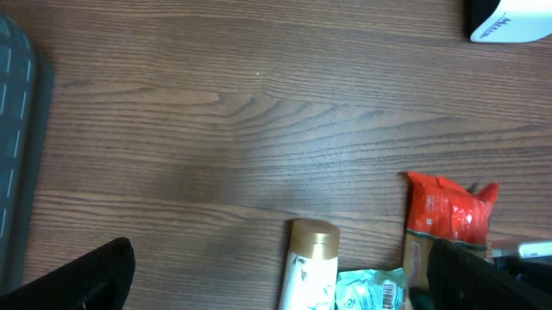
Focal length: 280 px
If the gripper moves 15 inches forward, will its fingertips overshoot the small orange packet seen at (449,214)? Yes
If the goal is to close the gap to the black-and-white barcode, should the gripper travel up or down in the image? Down
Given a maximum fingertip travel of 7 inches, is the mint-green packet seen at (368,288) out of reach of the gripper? Yes
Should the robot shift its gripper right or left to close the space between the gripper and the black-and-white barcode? Right
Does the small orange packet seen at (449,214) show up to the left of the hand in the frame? No
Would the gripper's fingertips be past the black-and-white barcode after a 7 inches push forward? Yes
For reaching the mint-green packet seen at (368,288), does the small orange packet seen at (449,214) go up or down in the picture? Down
